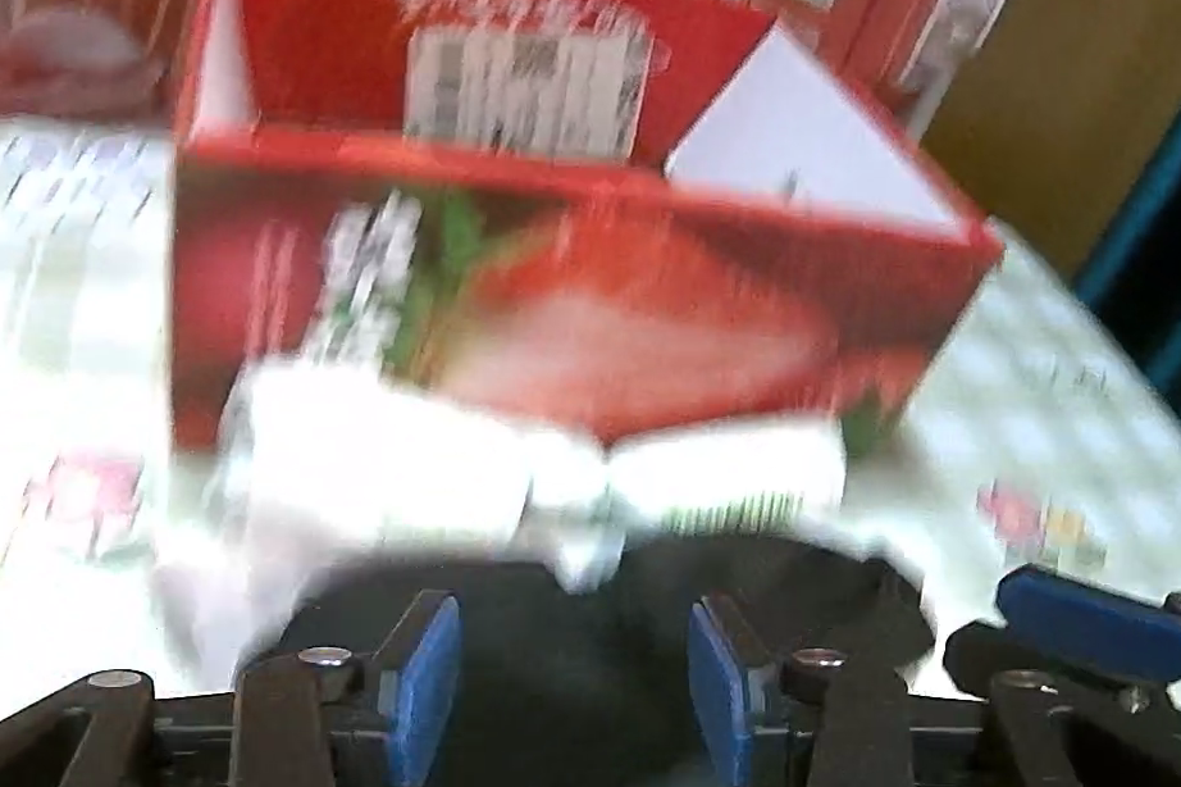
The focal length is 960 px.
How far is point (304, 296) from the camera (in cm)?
28.0
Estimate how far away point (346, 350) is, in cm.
29.9
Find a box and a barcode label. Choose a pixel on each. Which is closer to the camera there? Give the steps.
Box: pixel (519, 183), depth ≈ 27.1 cm
Barcode label: pixel (511, 91), depth ≈ 48.0 cm
Comparison: 27.1 < 48.0
Closer: box
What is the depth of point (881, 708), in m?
0.086
